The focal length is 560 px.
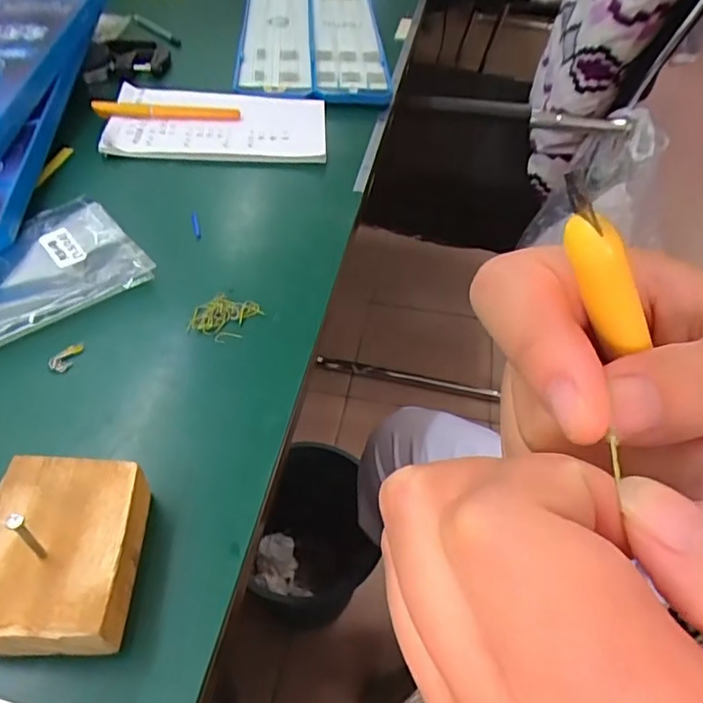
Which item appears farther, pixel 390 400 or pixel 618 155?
pixel 390 400

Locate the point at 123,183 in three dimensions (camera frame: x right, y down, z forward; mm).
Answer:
(-209, -154, 511)

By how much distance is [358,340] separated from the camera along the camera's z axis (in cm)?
134.3

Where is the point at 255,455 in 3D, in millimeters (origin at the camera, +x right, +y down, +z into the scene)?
(-58, 63, 336)

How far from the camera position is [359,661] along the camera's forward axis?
2.784 feet

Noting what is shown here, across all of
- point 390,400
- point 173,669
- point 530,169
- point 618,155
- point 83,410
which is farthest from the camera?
point 390,400

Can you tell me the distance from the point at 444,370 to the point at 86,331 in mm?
1038

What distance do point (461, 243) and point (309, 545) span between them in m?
0.555

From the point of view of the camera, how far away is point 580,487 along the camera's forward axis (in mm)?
90

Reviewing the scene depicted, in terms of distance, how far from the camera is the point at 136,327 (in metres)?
0.396

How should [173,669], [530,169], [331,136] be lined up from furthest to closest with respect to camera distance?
[530,169]
[331,136]
[173,669]

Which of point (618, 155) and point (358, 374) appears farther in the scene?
point (358, 374)

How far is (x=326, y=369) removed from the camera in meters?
1.166

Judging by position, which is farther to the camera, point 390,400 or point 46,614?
point 390,400

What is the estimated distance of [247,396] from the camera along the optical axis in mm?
363

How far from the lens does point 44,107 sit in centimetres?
50.0

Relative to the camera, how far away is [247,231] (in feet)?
1.574

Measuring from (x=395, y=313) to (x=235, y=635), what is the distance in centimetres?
74.4

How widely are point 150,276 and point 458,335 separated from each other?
955mm

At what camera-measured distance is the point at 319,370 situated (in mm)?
1168

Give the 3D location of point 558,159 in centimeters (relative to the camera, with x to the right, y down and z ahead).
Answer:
(28.4, -26.4, 76.3)

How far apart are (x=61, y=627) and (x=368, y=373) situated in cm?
93.9

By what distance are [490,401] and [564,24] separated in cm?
66.9
